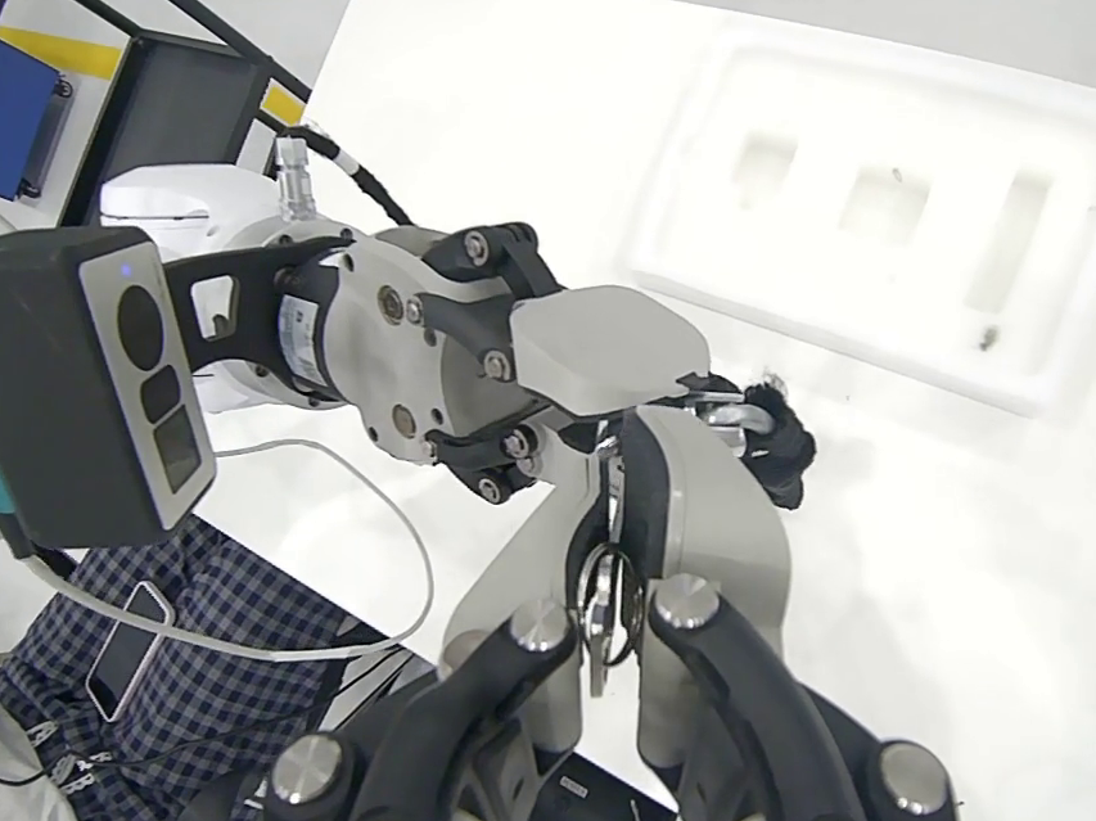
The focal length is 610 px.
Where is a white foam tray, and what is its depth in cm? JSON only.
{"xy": [927, 216], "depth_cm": 41.4}
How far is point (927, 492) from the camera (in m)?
0.43
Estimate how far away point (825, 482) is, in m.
0.45
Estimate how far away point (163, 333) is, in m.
0.15
